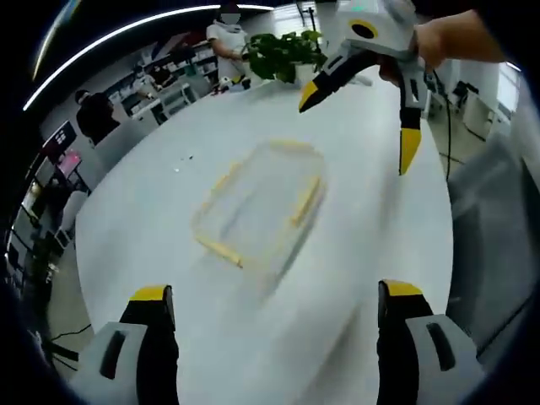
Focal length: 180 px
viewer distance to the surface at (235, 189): 316 mm
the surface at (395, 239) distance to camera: 202 mm
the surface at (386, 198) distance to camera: 244 mm
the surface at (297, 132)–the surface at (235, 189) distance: 212 mm
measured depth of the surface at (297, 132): 406 mm
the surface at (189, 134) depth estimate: 547 mm
